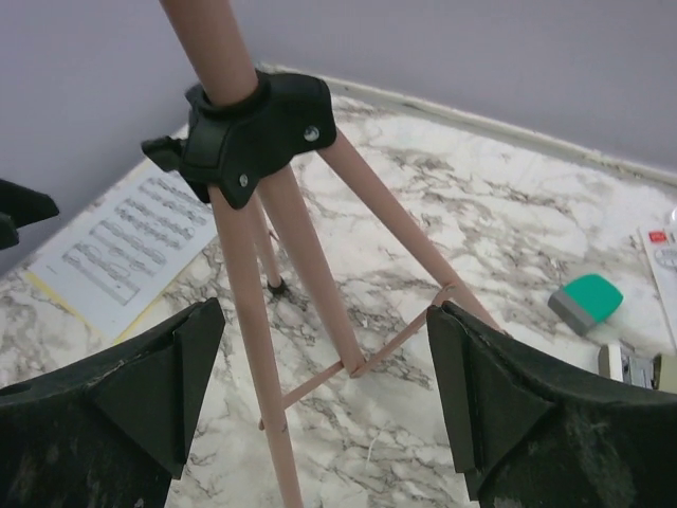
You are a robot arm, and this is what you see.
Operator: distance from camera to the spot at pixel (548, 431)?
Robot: Roughly 66 mm.
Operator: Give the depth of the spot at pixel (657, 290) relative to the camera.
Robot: Roughly 388 mm.
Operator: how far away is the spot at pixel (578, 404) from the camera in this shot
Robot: Approximately 58 mm.
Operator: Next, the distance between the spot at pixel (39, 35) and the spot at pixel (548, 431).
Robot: Best guess: 699 mm.
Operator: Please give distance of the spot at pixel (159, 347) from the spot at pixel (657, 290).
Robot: Around 447 mm, point to point.
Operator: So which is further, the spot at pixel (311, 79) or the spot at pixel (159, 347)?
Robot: The spot at pixel (311, 79) is the more distant one.
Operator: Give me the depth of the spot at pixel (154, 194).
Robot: Maybe 599 mm.
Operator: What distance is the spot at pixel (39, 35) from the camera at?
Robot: The spot at pixel (39, 35) sits about 527 mm away.
